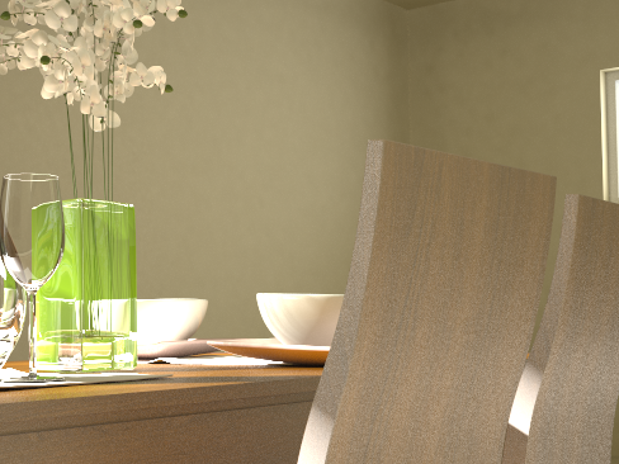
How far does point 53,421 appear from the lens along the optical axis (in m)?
1.04

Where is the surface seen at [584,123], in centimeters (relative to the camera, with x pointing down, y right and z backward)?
(-67, 170, -701)

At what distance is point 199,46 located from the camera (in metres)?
6.05

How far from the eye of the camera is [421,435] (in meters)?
1.14

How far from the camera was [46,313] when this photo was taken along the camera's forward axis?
5.42ft

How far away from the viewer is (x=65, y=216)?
5.37 ft

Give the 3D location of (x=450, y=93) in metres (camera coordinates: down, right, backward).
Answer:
(-0.93, 0.95, -7.59)

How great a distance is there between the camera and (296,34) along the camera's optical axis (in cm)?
676

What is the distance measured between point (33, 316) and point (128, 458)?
9.8 inches

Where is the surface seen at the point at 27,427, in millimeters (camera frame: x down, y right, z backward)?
(178, -256, -1013)

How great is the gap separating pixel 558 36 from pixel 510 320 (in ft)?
20.4

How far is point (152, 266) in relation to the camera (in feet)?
18.5

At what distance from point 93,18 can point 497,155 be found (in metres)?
5.87

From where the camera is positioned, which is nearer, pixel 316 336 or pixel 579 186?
pixel 316 336

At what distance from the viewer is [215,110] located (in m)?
6.12

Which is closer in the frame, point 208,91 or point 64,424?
point 64,424

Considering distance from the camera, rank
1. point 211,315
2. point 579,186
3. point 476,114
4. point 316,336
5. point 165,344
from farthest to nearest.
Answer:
1. point 476,114
2. point 579,186
3. point 211,315
4. point 165,344
5. point 316,336

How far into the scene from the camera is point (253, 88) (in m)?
6.40

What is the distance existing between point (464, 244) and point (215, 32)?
520 cm

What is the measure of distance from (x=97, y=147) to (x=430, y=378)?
4.47 meters

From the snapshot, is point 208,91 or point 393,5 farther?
point 393,5

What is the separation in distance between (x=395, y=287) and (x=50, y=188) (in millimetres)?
452

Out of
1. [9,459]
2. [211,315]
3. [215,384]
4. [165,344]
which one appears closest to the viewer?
[9,459]
